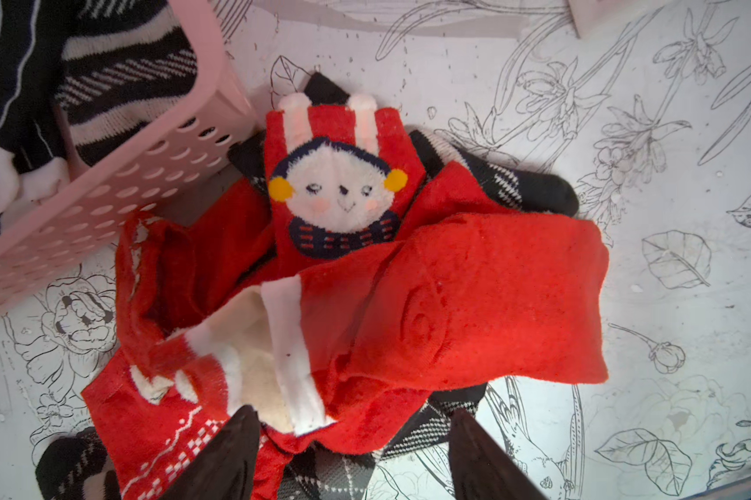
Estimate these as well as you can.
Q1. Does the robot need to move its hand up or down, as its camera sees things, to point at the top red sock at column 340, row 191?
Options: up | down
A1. up

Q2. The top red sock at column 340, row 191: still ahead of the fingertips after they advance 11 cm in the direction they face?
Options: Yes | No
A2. No

